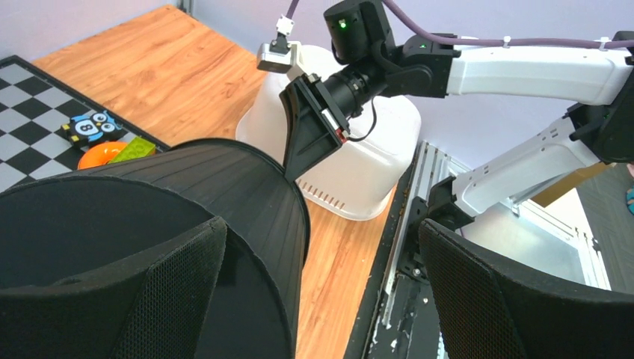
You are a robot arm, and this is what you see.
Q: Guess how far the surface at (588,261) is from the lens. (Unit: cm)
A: Around 84.8 centimeters.
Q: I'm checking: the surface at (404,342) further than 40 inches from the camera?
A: No.
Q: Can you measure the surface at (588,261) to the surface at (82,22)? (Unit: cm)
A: Around 130.0 centimeters.
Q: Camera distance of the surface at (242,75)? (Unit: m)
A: Around 0.749 meters.
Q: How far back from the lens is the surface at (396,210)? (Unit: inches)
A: Around 27.4 inches.
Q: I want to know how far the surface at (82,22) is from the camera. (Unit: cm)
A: Around 61.3 centimeters.
